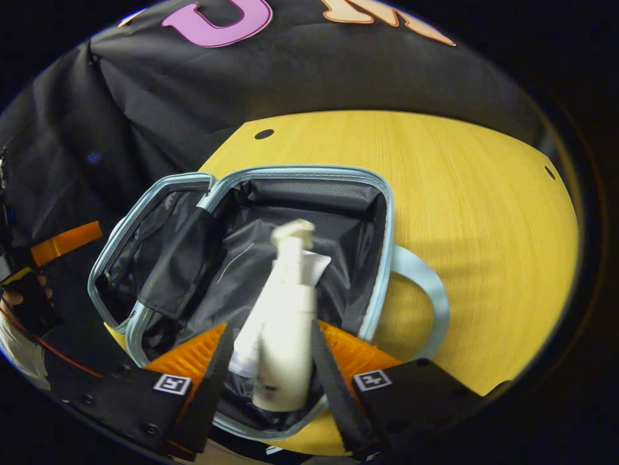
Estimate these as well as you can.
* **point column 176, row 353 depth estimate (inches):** 2.9
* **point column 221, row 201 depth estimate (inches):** 10.8
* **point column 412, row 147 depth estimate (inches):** 13.7
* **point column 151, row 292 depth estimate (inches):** 7.1
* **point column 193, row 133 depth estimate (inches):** 21.8
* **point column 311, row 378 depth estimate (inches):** 4.3
